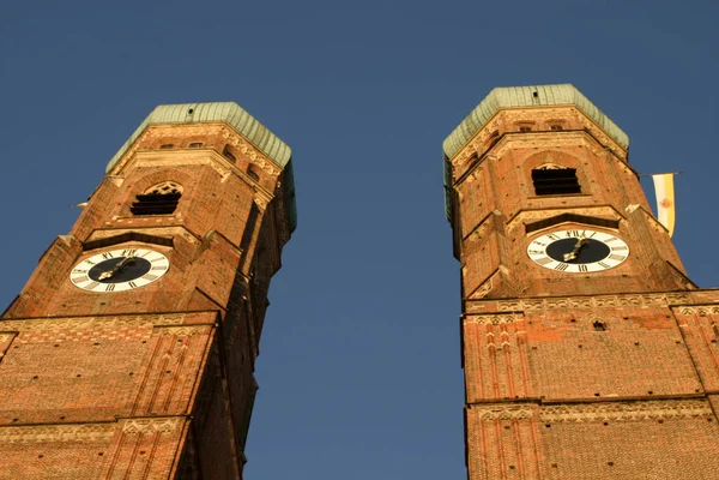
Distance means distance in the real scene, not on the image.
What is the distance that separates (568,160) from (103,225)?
15174mm

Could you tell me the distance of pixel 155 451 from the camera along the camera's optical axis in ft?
94.4

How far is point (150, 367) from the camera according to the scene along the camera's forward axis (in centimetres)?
3225

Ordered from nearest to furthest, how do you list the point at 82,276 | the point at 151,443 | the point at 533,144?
the point at 151,443 < the point at 82,276 < the point at 533,144

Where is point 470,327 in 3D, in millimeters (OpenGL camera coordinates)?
(2755, -2159, -33062)

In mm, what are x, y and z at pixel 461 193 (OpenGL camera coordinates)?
(3434, 1546, -44594)

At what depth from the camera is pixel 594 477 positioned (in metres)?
27.1

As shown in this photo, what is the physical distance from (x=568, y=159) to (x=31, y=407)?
20384mm

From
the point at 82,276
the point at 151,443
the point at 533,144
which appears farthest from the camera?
the point at 533,144

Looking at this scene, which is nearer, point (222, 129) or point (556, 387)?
point (556, 387)

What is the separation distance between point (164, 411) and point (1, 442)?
366cm

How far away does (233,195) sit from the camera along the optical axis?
143ft

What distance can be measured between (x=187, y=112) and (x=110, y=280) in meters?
13.9

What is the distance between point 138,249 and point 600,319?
13.9 meters

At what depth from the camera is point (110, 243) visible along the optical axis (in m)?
39.3

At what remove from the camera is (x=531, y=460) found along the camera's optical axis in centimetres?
2762

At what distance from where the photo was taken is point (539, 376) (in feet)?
102

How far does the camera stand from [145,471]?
28094 mm

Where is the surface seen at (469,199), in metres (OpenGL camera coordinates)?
(3.59, 1.31, -43.56)

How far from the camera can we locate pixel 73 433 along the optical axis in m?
30.0

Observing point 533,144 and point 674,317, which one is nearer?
point 674,317

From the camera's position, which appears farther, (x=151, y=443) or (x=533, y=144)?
(x=533, y=144)

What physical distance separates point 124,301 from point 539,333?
37.0 feet
